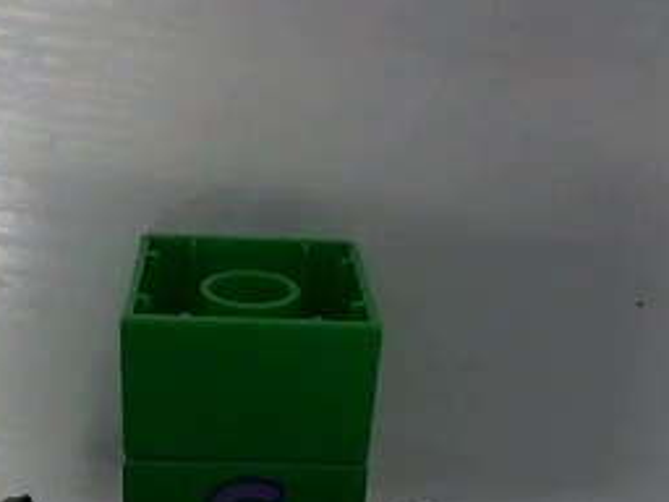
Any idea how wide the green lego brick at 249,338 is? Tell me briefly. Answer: The real width of the green lego brick at 249,338 is roughly 3.0 centimetres.
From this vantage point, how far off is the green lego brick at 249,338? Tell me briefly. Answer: The distance between the lens and the green lego brick at 249,338 is 11.8 centimetres.
